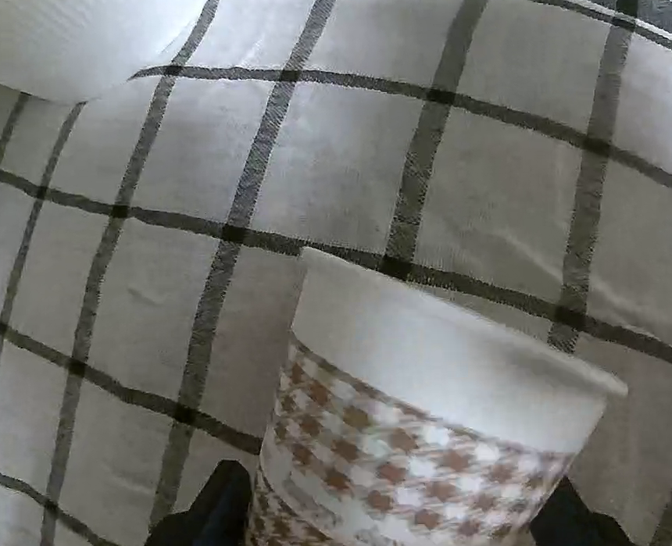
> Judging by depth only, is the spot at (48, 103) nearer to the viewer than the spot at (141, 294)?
No.
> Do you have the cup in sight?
Yes.
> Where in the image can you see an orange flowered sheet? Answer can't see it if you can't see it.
can't see it
